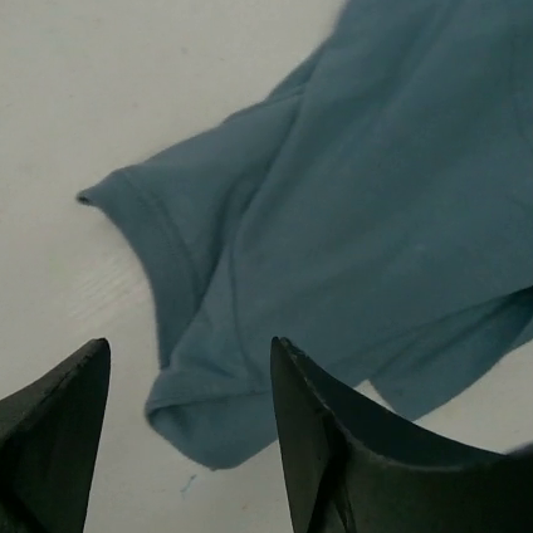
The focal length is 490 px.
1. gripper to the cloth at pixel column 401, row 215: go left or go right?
right
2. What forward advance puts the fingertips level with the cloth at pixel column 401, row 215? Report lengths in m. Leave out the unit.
0.122
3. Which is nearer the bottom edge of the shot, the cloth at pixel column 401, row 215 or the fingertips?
the fingertips
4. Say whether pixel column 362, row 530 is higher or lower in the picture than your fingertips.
lower
